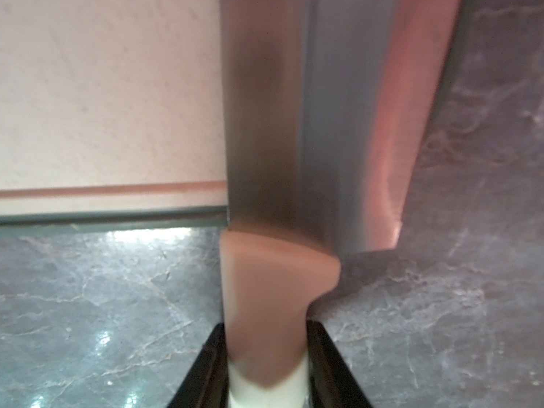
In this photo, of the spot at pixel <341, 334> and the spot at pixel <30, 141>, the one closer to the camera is the spot at pixel <30, 141>.
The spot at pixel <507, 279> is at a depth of 9.7 centimetres.
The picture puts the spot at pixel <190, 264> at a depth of 8.6 centimetres.
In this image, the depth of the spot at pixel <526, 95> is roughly 6.6 centimetres.
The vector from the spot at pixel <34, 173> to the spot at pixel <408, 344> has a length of 15.0 centimetres.
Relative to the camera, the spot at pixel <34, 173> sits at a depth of 6.6 centimetres.
